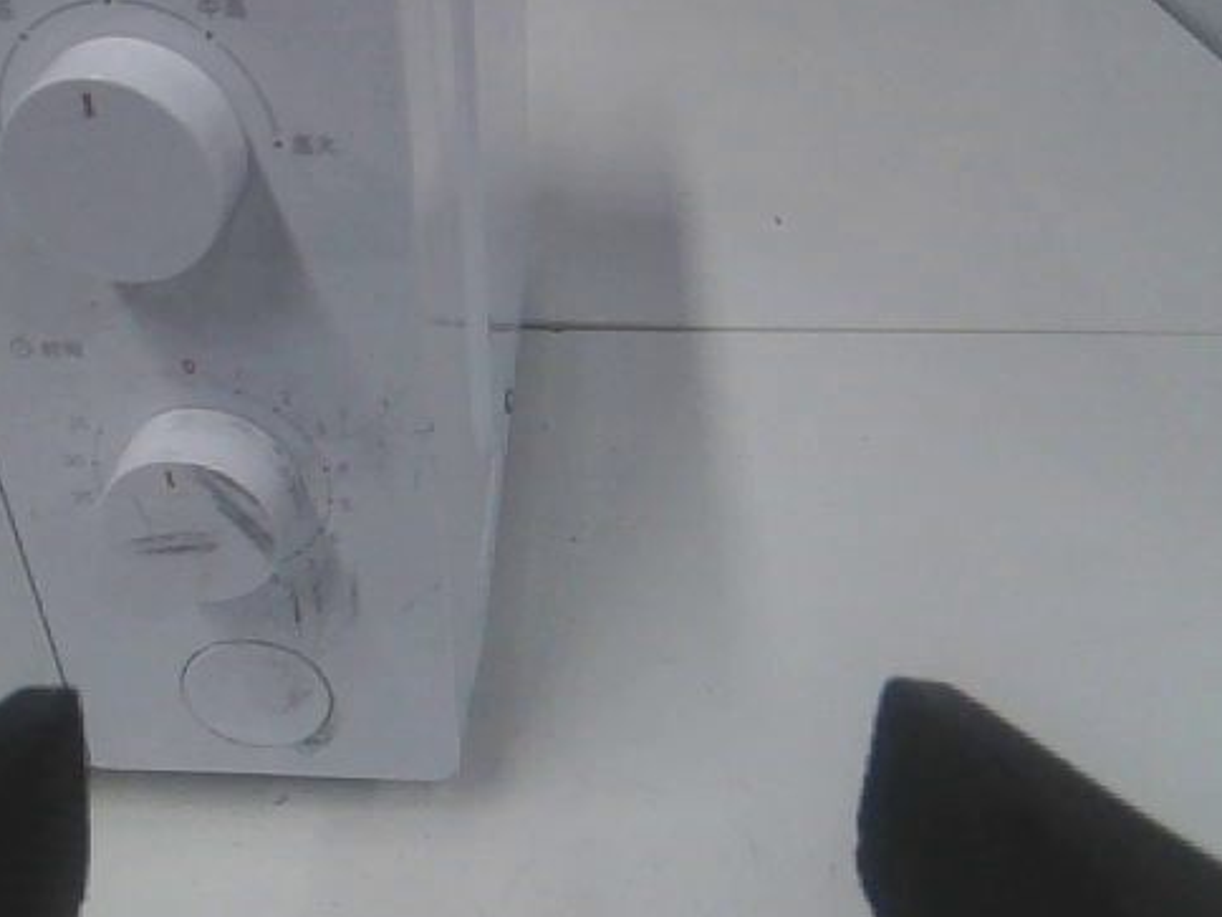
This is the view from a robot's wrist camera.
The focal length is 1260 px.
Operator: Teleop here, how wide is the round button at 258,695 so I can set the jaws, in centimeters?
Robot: 3.5
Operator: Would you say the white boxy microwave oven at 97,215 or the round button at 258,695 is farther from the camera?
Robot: round button
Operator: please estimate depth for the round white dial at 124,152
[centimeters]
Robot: 20.1
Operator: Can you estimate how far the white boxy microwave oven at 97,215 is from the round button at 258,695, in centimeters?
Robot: 13.0
